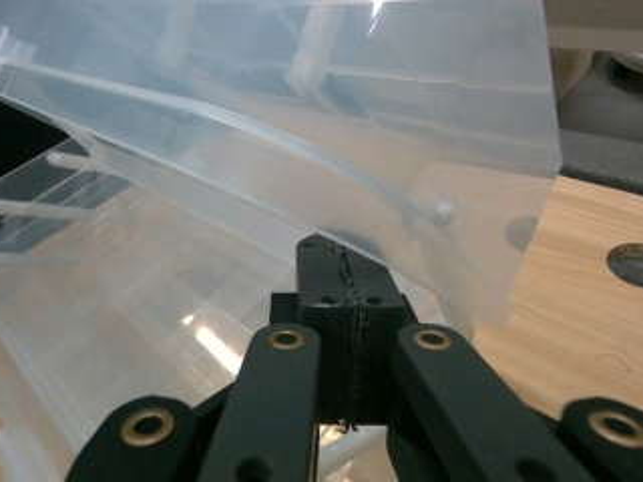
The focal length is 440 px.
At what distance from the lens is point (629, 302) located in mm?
332

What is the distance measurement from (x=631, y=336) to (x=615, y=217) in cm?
12.6

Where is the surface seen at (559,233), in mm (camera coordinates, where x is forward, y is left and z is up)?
(392, -207, 6)

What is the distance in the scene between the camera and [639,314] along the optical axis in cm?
32.3

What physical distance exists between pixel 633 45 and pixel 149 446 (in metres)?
1.443

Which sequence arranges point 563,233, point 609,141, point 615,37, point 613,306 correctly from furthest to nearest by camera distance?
1. point 609,141
2. point 615,37
3. point 563,233
4. point 613,306

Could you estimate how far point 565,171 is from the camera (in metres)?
1.375

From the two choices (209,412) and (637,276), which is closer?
(209,412)

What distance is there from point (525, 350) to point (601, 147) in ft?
4.454

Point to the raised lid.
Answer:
[274,111]

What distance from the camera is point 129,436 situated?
2.12 inches

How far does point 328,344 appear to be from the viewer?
0.270 ft

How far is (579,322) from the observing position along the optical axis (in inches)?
12.85

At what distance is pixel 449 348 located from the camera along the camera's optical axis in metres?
0.073

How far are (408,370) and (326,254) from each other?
5.0 cm

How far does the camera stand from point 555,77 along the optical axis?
1.491 m

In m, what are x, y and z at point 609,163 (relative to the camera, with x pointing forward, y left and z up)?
(1.342, -0.856, 0.230)

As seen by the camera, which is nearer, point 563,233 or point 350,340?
point 350,340
